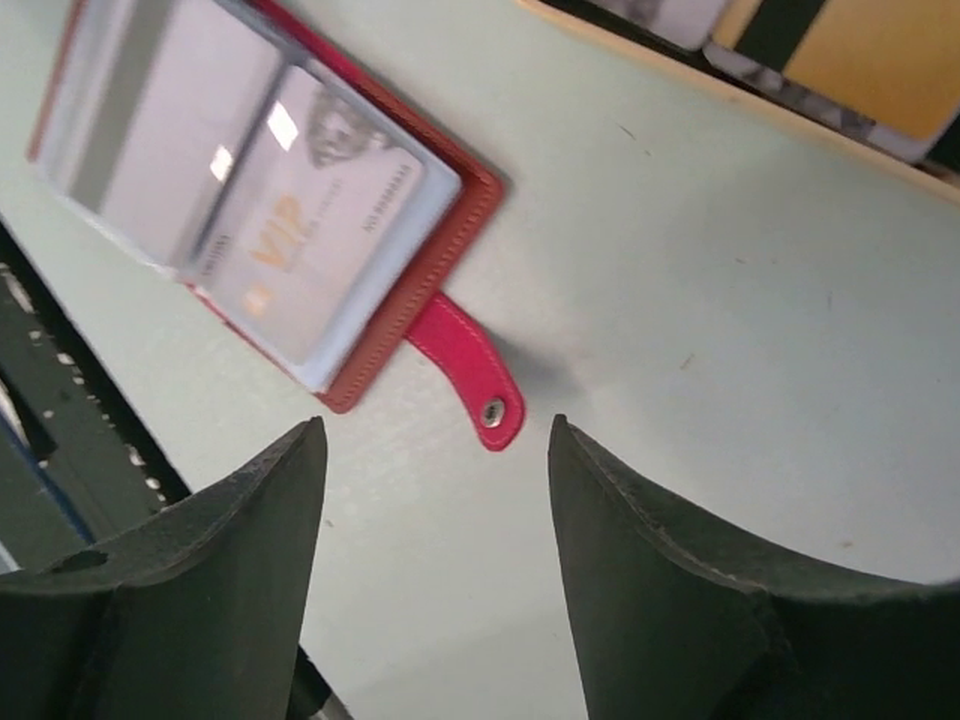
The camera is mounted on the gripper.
Prompt: Give the horizontal offset in the image from the fingertips to the red card holder at pixel (420, 318). Use millimeters. Return JSON. Count right as positive.
Response: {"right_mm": -5}

Prompt: Ignoring left-right and up-down, how far ahead of the fingers along the gripper's axis is the red card holder at pixel (420, 318)? Use millimeters. Return JSON.
Response: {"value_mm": 68}

